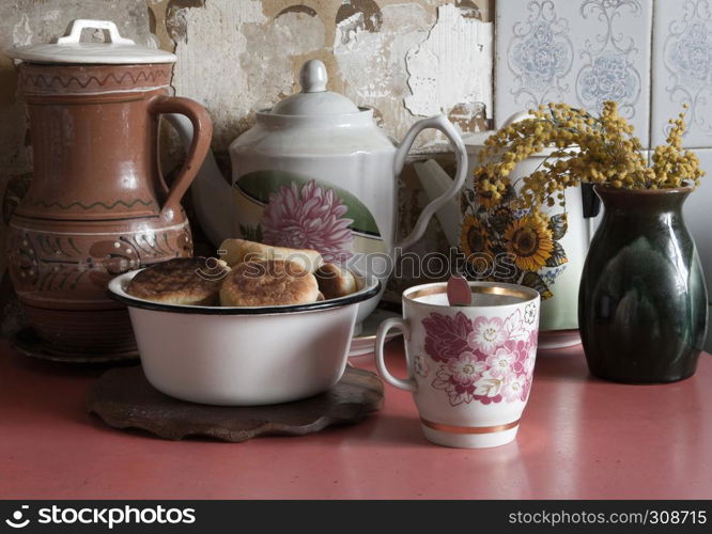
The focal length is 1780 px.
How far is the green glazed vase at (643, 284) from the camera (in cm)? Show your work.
Opposite edges: (646, 190), (641, 384)
Actual span ≈ 14.2 cm
Apparent span = √((646 − 641)² + (384 − 190)²) = 194 px
Distance = focal length × actual span / apparent span = 1780 × 14.2 / 194 = 130.3 cm
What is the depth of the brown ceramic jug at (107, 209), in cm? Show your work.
Opposite edges: (113, 23), (96, 356)
Actual span ≈ 25.0 cm
Apparent span = √((113 − 96)² + (356 − 23)²) = 333 px
Distance = focal length × actual span / apparent span = 1780 × 25.0 / 333 = 133.6 cm
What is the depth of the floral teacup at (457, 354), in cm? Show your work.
Opposite edges: (469, 281), (469, 448)
Actual span ≈ 11.1 cm
Apparent span = 448 − 281 = 167 px
Distance = focal length × actual span / apparent span = 1780 × 11.1 / 167 = 118.3 cm
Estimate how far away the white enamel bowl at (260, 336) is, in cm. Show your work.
Opposite edges: (108, 287), (378, 294)
Actual span ≈ 18.6 cm
Apparent span = √((378 − 108)² + (294 − 287)²) = 270 px
Distance = focal length × actual span / apparent span = 1780 × 18.6 / 270 = 122.6 cm
